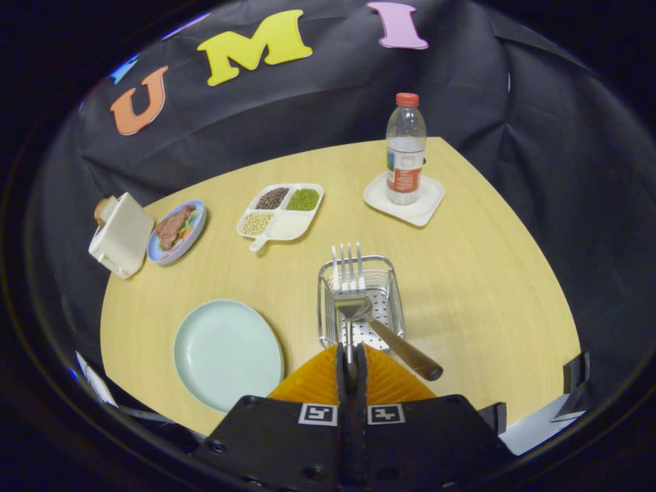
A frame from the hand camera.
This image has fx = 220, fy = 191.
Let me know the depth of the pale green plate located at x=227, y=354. 10.0 in
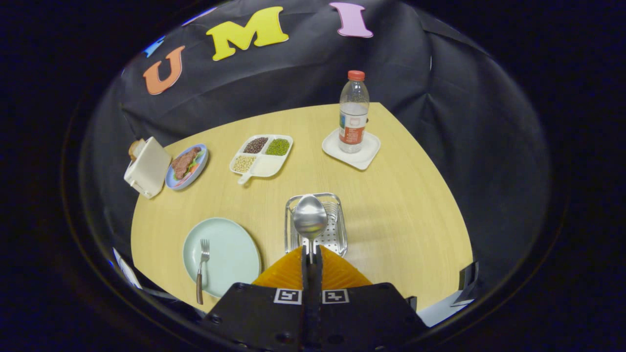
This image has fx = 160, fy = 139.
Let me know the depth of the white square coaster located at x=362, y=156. 14.7 in
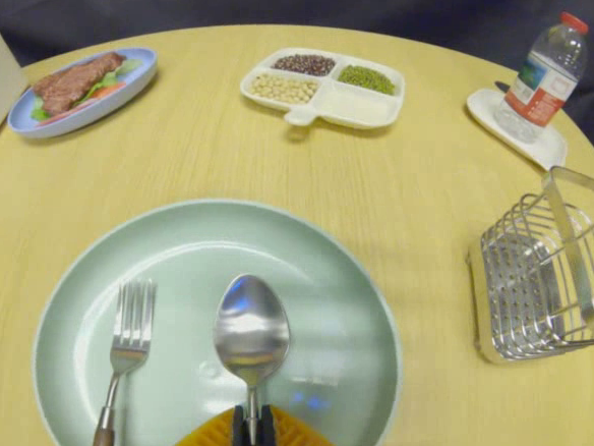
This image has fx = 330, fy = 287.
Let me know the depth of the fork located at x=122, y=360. 5.7 in
